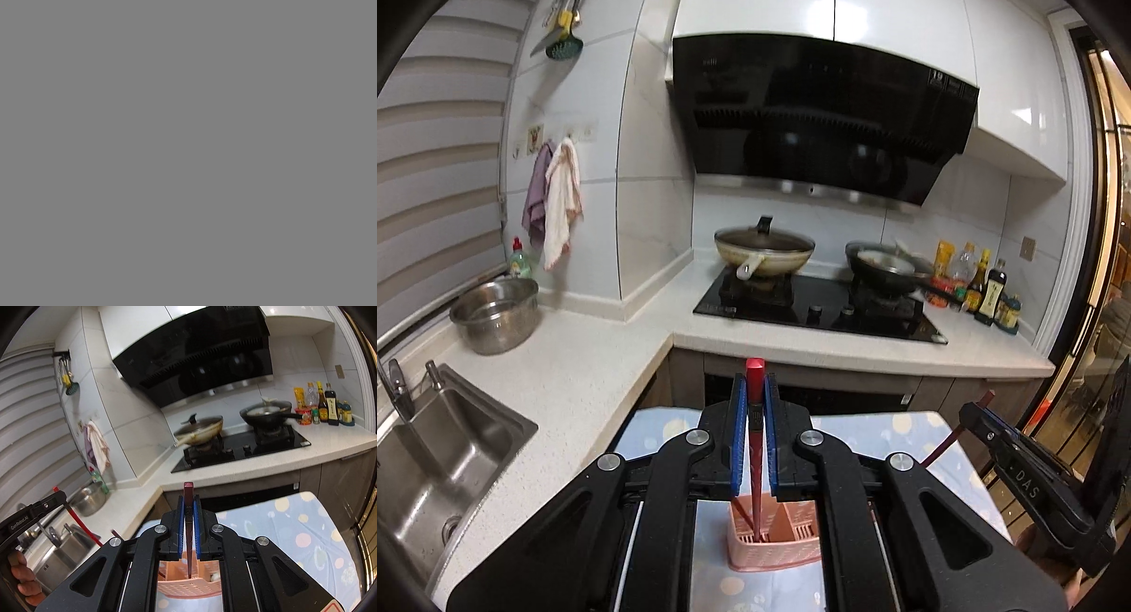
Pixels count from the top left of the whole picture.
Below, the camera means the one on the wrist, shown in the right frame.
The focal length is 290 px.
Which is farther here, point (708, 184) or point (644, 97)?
point (708, 184)

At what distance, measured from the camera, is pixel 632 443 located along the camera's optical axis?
16.95 inches

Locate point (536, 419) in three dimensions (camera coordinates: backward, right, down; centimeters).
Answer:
(-36.1, -37.2, 19.4)

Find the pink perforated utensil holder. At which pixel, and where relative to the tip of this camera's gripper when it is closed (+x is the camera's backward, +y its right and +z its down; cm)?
[775, 547], offset (-7.5, 2.0, 19.6)

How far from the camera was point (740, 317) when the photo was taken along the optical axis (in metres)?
0.778

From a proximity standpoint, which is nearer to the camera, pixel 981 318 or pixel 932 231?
pixel 981 318

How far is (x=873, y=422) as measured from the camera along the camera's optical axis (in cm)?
51.7

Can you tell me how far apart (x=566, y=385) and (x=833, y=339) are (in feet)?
2.046

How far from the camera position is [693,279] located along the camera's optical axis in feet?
3.313

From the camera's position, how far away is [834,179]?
0.951 meters

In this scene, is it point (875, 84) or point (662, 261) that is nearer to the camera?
point (875, 84)

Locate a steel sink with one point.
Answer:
(434,475)

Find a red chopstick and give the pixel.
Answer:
[755, 452]

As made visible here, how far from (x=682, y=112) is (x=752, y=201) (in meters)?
0.454

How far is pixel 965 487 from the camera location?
1.172 ft

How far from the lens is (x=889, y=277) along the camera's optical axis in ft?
2.582

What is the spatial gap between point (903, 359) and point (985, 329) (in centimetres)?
55.1

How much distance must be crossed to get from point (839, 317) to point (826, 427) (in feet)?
1.273

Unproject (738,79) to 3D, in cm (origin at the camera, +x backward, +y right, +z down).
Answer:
(-61.6, -4.4, -61.9)

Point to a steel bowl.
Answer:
[495,313]

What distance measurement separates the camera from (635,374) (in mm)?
520
